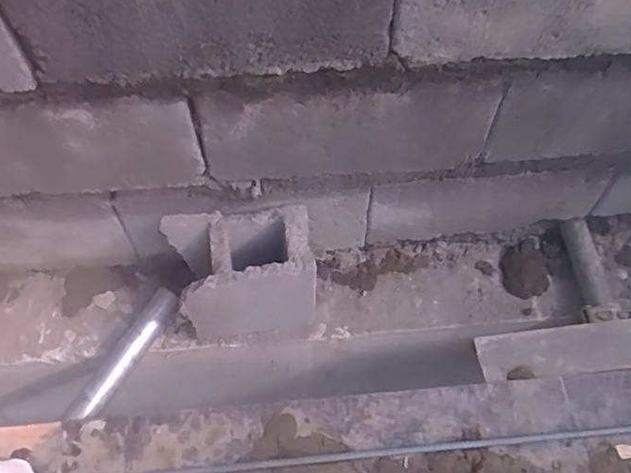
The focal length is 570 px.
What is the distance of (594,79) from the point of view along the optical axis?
69.8 cm

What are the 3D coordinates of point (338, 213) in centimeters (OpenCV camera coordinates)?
(3.5, -3.6, 88.8)

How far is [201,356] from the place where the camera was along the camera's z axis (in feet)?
3.042

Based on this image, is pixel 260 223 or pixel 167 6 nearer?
pixel 167 6

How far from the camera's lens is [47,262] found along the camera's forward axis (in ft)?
2.985

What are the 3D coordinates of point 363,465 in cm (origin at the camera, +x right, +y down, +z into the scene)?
(6.1, 29.5, 73.7)

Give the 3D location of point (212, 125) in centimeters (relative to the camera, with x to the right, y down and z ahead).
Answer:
(-12.8, -13.7, 71.4)

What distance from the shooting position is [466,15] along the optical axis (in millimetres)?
605

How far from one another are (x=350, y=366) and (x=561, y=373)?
0.347 meters

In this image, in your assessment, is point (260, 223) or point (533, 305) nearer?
point (260, 223)

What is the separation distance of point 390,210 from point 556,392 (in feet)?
1.139

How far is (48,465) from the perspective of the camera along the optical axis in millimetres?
733

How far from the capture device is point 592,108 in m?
0.743

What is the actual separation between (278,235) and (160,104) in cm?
26.7

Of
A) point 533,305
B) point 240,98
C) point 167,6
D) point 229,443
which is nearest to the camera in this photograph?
point 167,6

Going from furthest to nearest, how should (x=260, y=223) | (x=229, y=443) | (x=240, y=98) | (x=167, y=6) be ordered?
(x=260, y=223), (x=229, y=443), (x=240, y=98), (x=167, y=6)

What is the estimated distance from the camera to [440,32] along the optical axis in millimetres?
617

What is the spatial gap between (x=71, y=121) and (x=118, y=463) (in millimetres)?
434

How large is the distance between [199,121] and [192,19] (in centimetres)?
15.1

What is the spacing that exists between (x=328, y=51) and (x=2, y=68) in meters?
0.343

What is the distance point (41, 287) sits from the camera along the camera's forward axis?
3.084 ft

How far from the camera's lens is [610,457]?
29.21 inches
